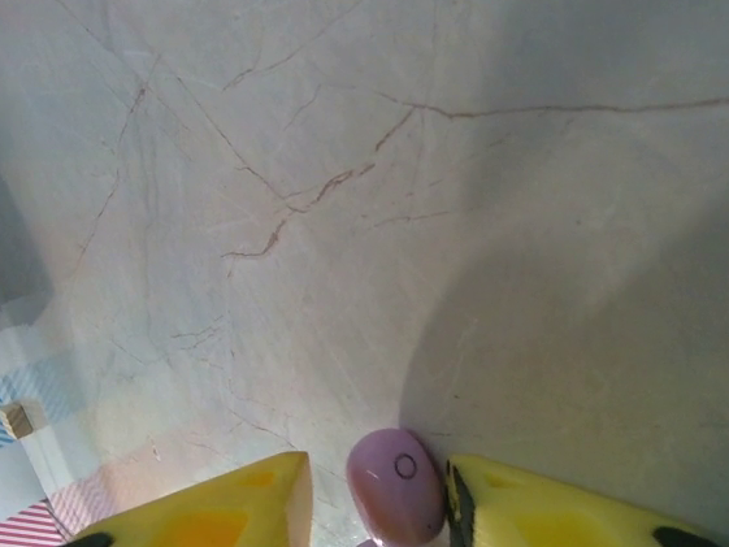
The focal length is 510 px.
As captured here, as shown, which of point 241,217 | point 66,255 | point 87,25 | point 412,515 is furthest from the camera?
point 66,255

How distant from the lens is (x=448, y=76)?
0.067 metres

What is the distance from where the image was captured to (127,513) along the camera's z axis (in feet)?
0.224

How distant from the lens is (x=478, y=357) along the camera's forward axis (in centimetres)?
7.8

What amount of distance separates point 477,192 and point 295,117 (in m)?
0.038

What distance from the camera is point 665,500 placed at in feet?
0.211

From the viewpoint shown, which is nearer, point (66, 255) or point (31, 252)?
point (66, 255)

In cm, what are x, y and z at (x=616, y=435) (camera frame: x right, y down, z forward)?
(3.4, 2.2, 6.7)

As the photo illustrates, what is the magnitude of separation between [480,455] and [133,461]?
0.750 feet

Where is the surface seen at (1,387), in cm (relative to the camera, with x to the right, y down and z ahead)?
(-39.9, 12.6, 55.8)

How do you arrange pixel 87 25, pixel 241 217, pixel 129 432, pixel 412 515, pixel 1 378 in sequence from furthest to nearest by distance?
pixel 1 378 → pixel 129 432 → pixel 87 25 → pixel 241 217 → pixel 412 515

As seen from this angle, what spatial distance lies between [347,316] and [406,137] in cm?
3.7

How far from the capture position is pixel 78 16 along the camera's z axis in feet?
0.444

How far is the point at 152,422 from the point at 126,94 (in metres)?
0.136

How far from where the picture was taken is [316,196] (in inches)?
3.65

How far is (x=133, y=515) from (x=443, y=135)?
6.7 centimetres

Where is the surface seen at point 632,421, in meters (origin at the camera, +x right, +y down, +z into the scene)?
(0.034, 0.019, 0.064)

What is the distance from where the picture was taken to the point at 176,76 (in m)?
0.112

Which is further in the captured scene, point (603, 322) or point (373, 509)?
point (373, 509)

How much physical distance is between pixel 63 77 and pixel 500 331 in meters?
0.154

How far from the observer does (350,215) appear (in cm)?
8.8

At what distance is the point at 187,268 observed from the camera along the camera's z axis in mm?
139
